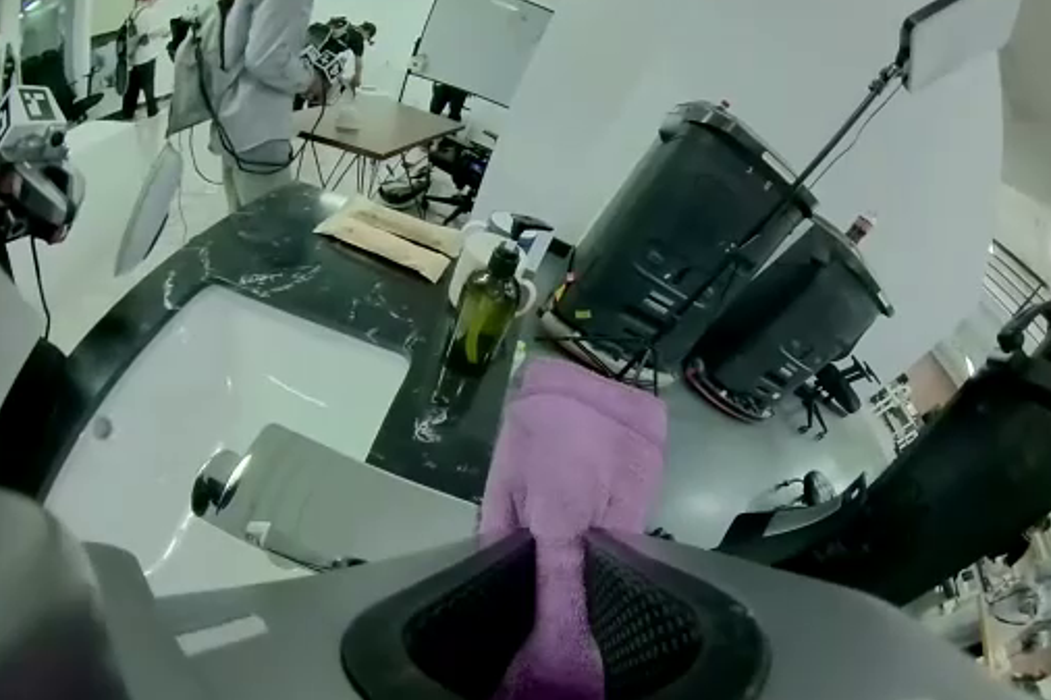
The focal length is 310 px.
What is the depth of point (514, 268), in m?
0.282
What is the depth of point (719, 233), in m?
0.904
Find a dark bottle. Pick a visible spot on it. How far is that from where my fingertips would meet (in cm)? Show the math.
Where the fingertips would meet: at (539, 523), depth ~ 10.7 cm
Dark bottle: at (493, 293), depth ~ 29.3 cm
Ahead = object depth - fingertip depth = 29.3 - 10.7 = 18.6 cm
Right of the fingertips ~ -5.6 cm
Down from the fingertips ~ -13.3 cm
Straight-line distance = sqrt(ahead**2 + right**2 + down**2) = sqrt(18.6**2 + (-5.6)**2 + (-13.3)**2) = 23.5 cm
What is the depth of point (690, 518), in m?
1.106
